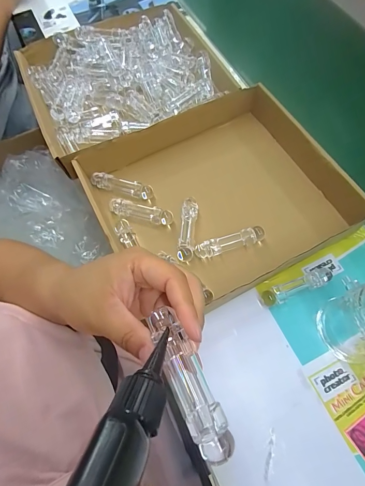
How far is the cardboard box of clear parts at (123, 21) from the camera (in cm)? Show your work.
Opposite edges: (40, 127), (207, 38)
Actual span ≈ 33.1 cm
Span in pixels = √((207 − 40)² + (127 − 38)²) = 189 px
Focal length ≈ 300 px
Distance from the camera = focal length × actual span ÷ span in pixels = 300 × 33.1 ÷ 189 = 52.5 cm
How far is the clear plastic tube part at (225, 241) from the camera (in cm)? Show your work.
Opposite edges: (194, 253), (264, 231)
Actual span ≈ 10.1 cm
Span in pixels = √((264 − 194)² + (253 − 231)²) = 73 px
Distance from the camera = focal length × actual span ÷ span in pixels = 300 × 10.1 ÷ 73 = 41.5 cm
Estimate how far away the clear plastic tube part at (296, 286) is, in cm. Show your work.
Opposite edges: (260, 300), (332, 272)
Actual span ≈ 9.8 cm
Span in pixels = √((332 − 260)² + (300 − 272)²) = 77 px
Distance from the camera = focal length × actual span ÷ span in pixels = 300 × 9.8 ÷ 77 = 38.2 cm
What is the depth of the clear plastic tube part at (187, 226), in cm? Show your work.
Opposite edges: (191, 197), (184, 262)
Actual span ≈ 9.2 cm
Span in pixels = √((191 − 184)² + (262 − 197)²) = 65 px
Distance from the camera = focal length × actual span ÷ span in pixels = 300 × 9.2 ÷ 65 = 42.5 cm
